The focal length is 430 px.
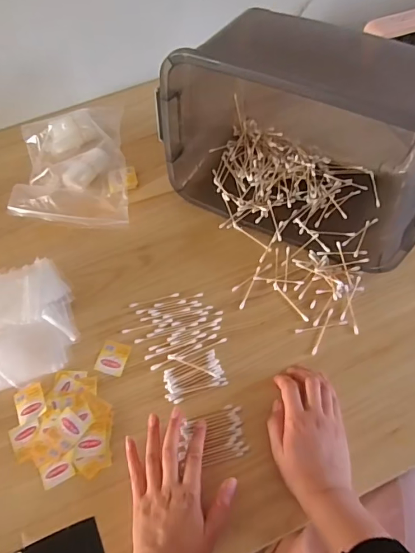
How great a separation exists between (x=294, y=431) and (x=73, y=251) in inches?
15.91

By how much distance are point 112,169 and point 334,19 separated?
572 mm

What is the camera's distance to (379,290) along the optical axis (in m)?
0.610

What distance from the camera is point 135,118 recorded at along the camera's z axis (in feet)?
2.501

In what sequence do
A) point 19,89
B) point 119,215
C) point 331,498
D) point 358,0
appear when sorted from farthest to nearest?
point 358,0 → point 19,89 → point 119,215 → point 331,498

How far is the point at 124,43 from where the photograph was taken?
2.428 feet

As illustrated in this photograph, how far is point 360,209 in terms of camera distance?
2.172 feet

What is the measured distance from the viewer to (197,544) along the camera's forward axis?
0.452 meters

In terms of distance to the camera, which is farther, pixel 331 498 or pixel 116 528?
pixel 116 528

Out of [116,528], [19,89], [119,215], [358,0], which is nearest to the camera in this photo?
[116,528]

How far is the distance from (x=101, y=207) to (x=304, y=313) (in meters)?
0.350

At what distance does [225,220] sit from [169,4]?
409 mm

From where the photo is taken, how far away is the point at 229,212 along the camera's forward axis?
2.158 feet

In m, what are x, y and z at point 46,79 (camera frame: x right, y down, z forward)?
(-0.284, -0.346, 0.737)

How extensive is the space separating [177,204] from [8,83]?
369 mm

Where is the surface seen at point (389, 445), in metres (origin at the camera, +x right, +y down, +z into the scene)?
(0.220, 0.204, 0.525)

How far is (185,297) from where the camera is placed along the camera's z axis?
61.2 cm

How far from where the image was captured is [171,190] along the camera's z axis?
2.255 feet

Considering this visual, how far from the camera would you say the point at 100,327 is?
602 millimetres

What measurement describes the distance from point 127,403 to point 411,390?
0.362m

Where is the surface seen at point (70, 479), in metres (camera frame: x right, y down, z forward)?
(-0.163, 0.241, 0.517)

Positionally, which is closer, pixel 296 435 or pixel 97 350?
pixel 296 435

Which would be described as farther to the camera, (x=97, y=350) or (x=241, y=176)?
(x=241, y=176)
